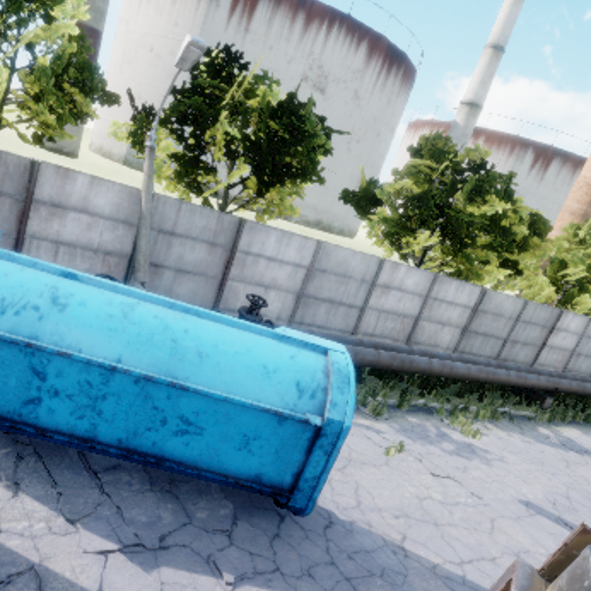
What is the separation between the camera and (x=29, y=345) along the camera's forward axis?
6.92 meters

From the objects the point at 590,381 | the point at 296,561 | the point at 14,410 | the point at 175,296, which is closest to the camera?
the point at 14,410

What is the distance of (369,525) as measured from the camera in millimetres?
9471

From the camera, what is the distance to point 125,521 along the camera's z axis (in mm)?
7082

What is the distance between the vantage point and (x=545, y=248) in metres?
27.5

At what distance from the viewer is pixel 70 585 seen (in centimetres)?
577

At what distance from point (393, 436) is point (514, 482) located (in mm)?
3172

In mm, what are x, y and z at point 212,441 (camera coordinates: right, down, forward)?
(-1241, 2170, 7798)

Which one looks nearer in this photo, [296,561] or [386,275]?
[296,561]

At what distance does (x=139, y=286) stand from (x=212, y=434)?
245 inches

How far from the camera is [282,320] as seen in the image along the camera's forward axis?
18016 millimetres

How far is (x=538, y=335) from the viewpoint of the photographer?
86.1ft

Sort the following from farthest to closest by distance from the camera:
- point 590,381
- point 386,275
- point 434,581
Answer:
point 590,381
point 386,275
point 434,581

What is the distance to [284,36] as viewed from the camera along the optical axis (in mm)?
82785

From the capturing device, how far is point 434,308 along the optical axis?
21891 mm

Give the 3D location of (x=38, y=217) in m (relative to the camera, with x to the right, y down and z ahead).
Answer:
(-6.29, -1.85, 12.89)

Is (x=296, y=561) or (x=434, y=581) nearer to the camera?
(x=296, y=561)

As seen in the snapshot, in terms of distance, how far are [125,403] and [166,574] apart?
7.63 ft

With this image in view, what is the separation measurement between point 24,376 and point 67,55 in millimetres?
14436

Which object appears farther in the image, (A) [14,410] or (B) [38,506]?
(A) [14,410]

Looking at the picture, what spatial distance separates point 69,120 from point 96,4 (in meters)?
57.6

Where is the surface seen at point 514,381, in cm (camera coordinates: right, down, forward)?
(799, 331, 2099)

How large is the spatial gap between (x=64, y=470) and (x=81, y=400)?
4.21ft
